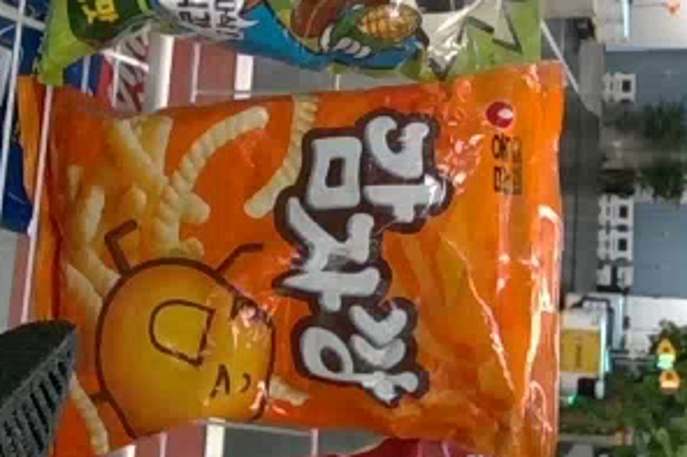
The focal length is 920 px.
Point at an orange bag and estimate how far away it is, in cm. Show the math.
Pixel: (293, 263)
Edges: (40, 260), (558, 268)
Apparent span = √((558 - 40)² + (268 - 260)²) = 518 px
Physical span ≈ 21.6 cm
Depth = focal length · physical span / apparent span = 920 · 21.6 / 518 = 38.4 cm
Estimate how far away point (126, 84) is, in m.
0.46
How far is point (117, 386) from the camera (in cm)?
36.0
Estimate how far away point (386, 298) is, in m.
0.36
